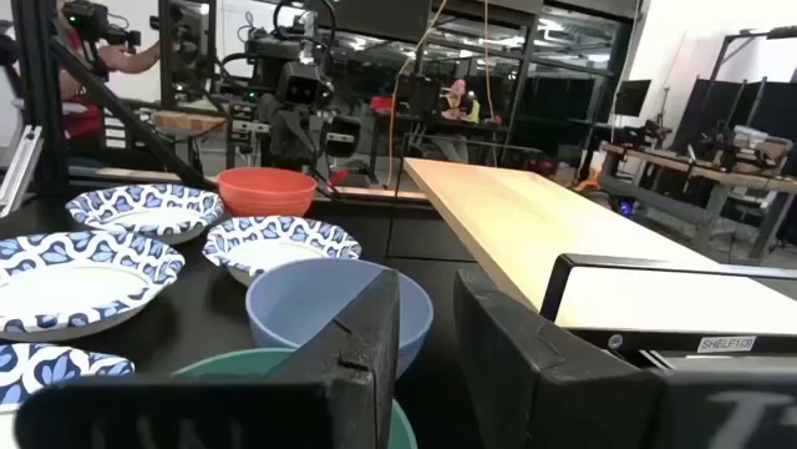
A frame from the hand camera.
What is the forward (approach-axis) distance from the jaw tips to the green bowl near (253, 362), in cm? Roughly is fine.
About 10 cm.
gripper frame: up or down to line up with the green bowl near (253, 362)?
You'd move down.
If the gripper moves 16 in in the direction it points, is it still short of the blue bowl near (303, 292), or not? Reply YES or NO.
NO
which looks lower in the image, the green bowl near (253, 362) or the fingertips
The green bowl near (253, 362) is lower in the image.
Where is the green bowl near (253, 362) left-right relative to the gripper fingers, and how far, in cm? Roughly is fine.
Just about 10 cm left.
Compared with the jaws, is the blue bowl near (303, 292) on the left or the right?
I'm going with left.
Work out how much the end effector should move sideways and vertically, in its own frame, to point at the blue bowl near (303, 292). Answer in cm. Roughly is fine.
The gripper should go 10 cm left and 13 cm down.
